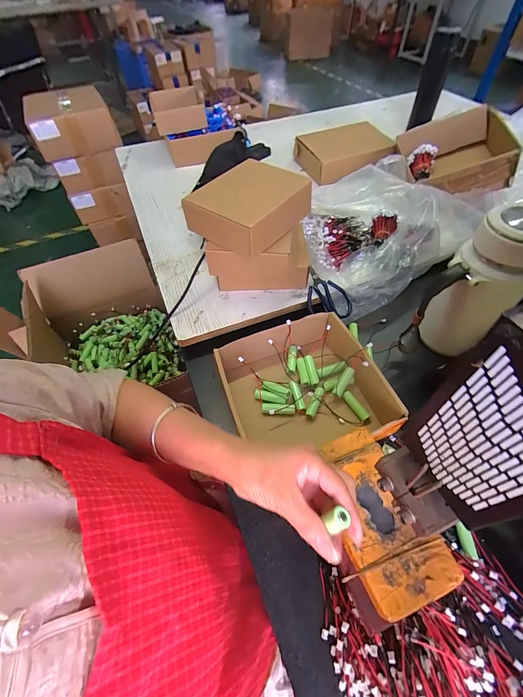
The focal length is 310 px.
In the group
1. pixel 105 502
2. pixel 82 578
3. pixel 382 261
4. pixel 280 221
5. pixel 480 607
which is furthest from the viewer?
pixel 382 261

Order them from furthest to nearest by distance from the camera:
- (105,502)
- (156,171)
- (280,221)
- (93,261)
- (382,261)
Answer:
(156,171)
(93,261)
(382,261)
(280,221)
(105,502)

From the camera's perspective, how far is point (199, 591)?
0.234 m

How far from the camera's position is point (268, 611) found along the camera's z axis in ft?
1.095

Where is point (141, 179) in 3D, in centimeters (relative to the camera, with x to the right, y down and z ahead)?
(-34.9, -49.3, 90.3)

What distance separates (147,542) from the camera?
21.8 cm

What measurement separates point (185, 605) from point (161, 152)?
1.124 metres

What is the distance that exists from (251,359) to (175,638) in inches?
14.14

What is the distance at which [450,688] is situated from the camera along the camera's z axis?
265 millimetres

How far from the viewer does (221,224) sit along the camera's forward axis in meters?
0.460

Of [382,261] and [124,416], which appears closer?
[124,416]

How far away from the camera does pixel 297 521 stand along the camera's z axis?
0.809 feet

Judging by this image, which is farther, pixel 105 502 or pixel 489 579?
pixel 489 579

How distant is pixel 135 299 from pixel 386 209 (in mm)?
663

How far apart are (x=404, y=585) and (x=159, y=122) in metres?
1.180

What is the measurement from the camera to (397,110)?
3.587ft

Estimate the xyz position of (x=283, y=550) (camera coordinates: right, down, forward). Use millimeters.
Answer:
(26, 237, 363)

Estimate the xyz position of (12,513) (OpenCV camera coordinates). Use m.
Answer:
(-0.139, 0.092, 0.172)

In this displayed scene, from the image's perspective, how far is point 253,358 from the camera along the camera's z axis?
51.4 centimetres

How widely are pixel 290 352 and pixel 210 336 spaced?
0.456ft

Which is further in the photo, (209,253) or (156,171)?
(156,171)

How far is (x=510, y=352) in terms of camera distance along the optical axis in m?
0.124

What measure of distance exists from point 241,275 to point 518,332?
442 millimetres
